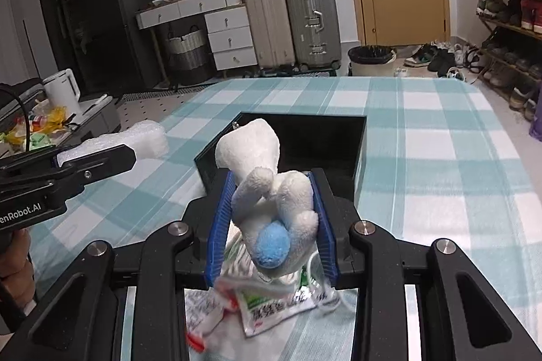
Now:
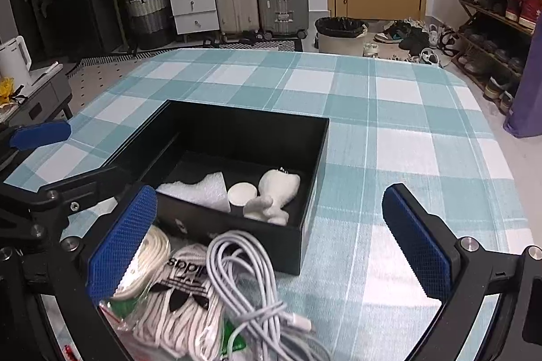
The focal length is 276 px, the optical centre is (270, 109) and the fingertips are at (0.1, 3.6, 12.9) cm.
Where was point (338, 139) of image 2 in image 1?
[374, 139]
